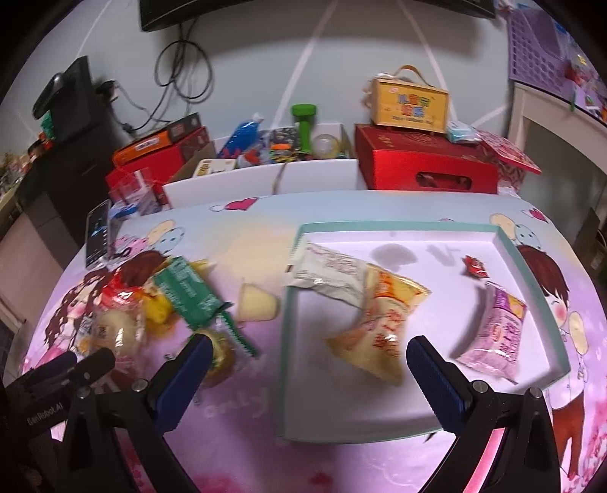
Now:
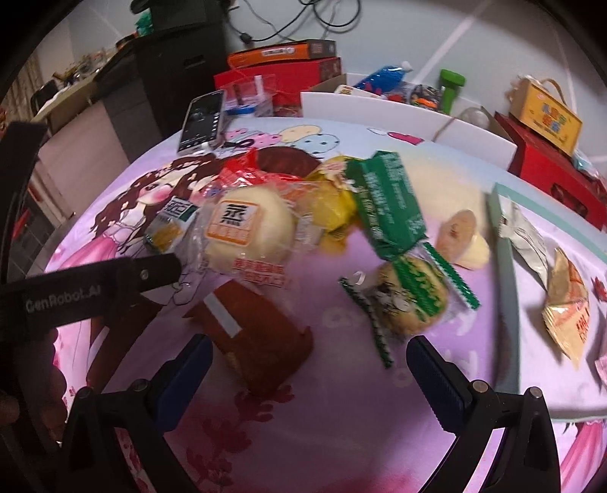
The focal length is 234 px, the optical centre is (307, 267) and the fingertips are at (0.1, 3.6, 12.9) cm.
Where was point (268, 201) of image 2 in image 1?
[117, 319]
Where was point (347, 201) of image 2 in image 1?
[162, 302]
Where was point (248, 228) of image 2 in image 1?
[108, 339]
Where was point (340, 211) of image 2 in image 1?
[161, 309]
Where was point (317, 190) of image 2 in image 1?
[143, 301]
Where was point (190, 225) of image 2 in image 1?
[91, 338]
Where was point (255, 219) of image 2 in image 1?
[111, 333]
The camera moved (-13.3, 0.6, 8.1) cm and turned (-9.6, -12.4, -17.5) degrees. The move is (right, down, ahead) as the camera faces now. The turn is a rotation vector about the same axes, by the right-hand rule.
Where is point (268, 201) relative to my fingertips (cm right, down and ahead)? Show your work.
Same point in image 1: (117, 319)
Lens distortion: too large to triangulate
Depth ≈ 12.9 cm
Right of the camera ≈ -2.2 cm
Down from the camera ≈ -3.8 cm
From the fingertips = (right, down, depth) - fingertips = (-2.2, -3.8, 12.9) - (0.1, 3.6, 12.9) = (-2.3, -7.4, 0.0) cm
Between the fingers? no
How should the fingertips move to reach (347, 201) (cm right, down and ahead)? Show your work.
Same point in image 1: (162, 302)
Lens distortion: too large to triangulate
Depth ≈ 16.2 cm
Right of the camera ≈ 2.9 cm
Down from the camera ≈ -4.7 cm
From the fingertips = (right, down, depth) - fingertips = (2.9, -4.7, 16.2) - (0.1, 3.6, 12.9) = (2.8, -8.3, 3.3) cm
Between the fingers? no
